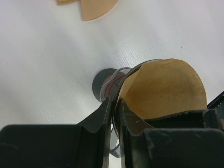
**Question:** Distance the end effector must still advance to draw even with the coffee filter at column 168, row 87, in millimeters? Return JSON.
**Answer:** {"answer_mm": 23}

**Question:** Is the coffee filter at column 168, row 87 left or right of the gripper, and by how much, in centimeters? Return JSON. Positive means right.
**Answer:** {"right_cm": 6.5}

